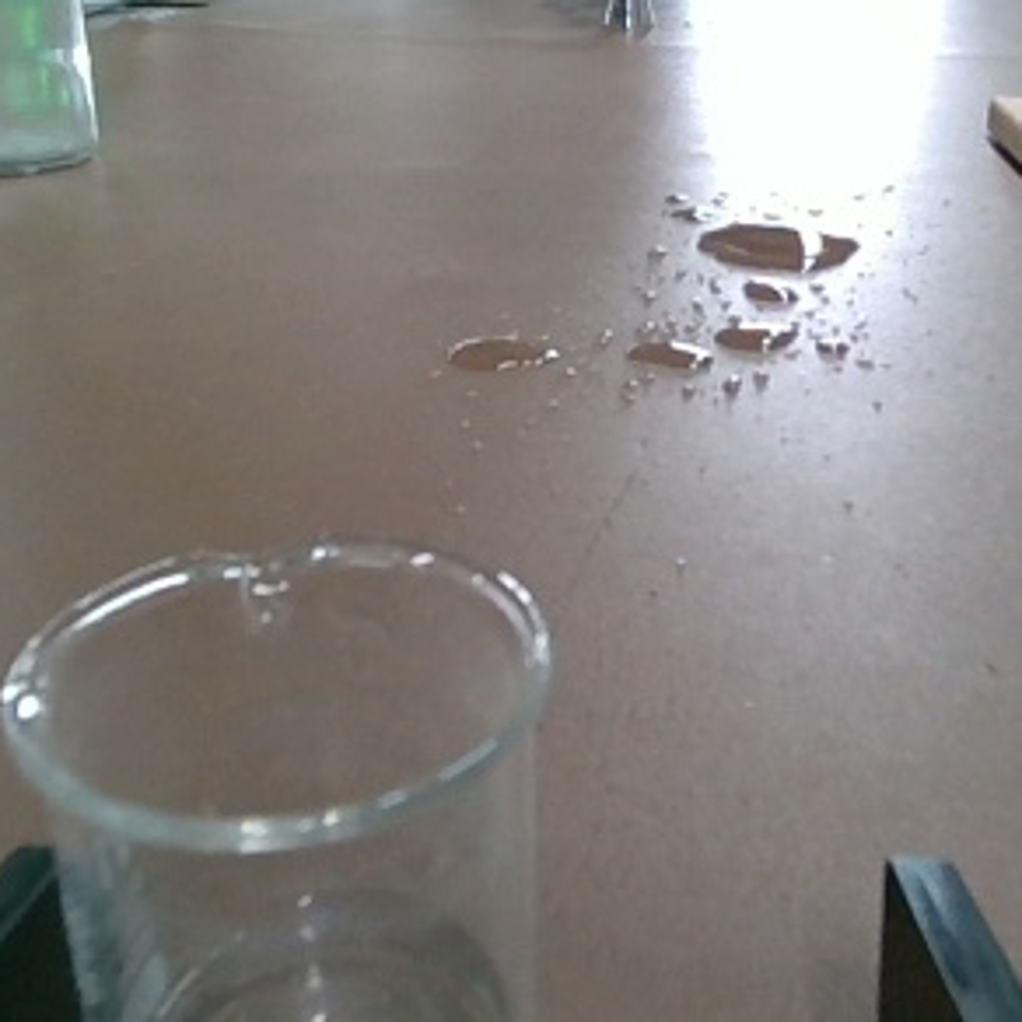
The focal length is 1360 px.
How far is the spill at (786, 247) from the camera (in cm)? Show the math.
Actual span ≈ 5.4 cm
Opposite edges: (702, 238), (851, 255)
Span in pixels = √((851 − 702)² + (255 − 238)²) = 150 px
Distance from the camera = focal length × actual span / span in pixels = 1360 × 5.4 / 150 = 49.0 cm
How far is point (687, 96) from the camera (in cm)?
76.7
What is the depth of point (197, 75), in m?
0.823
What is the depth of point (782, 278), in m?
0.440
